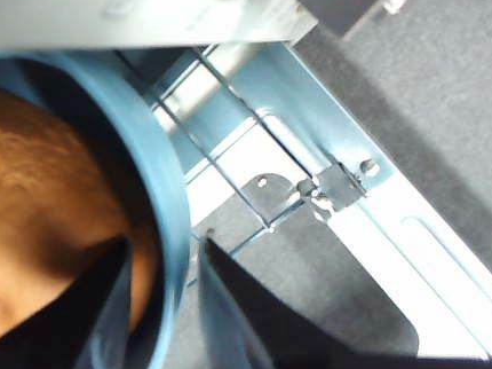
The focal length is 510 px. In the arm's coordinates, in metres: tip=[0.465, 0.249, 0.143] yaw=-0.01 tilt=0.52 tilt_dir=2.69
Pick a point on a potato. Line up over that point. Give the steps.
Potato: at (2, 210)
Going straight down, the gripper lands at: (170, 250)
Error right in the image ≈ -0.027 m
Error up in the image ≈ 0.015 m
Image right, in the arm's axes = (cos(yaw), sin(yaw)) = (cos(-0.01), sin(-0.01)) = (1.000, -0.010)
Image up, in the arm's axes = (-sin(yaw), cos(yaw)) = (0.010, 1.000)
Move = error right × image right + error up × image up = -0.027 × (1.000, -0.010) + 0.015 × (0.010, 1.000) = (-0.027, 0.015) m
Goal = tip + move = (0.465, 0.249) + (-0.027, 0.015) = (0.438, 0.264) m
Length of the move = √((-0.027)² + 0.015²) = 0.031 m
Lined up before the move (within 0.02 m)? 0.031 ≥ 0.02, so no
